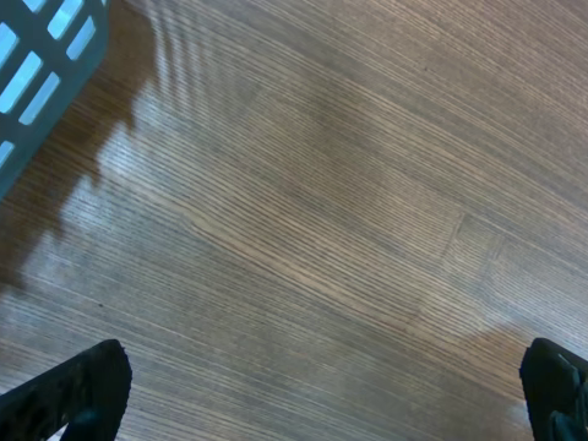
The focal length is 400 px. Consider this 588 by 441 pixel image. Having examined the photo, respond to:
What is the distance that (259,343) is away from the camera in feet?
0.811

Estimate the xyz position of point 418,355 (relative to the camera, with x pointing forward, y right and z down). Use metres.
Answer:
(0.260, 0.084, 0.091)

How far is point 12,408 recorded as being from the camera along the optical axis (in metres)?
0.067

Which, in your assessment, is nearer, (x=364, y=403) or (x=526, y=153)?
(x=364, y=403)

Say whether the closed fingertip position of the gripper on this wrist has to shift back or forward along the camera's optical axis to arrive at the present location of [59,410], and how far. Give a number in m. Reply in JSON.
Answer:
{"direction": "back", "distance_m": 0.019}

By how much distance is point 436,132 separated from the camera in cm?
27.0

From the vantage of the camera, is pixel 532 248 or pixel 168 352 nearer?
pixel 168 352

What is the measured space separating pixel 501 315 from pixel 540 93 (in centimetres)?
16.9

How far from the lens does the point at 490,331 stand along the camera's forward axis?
10.53 inches

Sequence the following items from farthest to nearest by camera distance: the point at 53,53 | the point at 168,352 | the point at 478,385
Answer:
1. the point at 478,385
2. the point at 168,352
3. the point at 53,53

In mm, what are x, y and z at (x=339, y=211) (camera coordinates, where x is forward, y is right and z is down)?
(258, 30, -6)

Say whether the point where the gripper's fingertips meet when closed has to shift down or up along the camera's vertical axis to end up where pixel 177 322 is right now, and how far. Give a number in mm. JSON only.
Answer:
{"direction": "down", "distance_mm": 27}

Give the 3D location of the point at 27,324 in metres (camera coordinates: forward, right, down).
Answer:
(0.232, -0.147, 0.057)

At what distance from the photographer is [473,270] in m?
0.268

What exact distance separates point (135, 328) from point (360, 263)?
141mm

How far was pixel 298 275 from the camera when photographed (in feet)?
0.828

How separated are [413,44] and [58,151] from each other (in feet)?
0.773

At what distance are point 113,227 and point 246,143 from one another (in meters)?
0.092

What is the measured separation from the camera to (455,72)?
0.900 feet

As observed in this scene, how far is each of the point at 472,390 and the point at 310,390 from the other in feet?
0.374

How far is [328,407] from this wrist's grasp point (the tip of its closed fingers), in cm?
17.8

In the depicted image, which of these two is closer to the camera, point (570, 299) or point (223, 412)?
point (223, 412)

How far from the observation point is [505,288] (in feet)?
0.889

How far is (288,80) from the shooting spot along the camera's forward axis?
258 millimetres

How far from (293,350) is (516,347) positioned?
0.527 ft

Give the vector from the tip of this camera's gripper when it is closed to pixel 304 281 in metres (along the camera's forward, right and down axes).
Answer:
(0.158, -0.001, 0.004)

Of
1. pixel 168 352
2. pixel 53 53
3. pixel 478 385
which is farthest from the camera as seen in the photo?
pixel 478 385
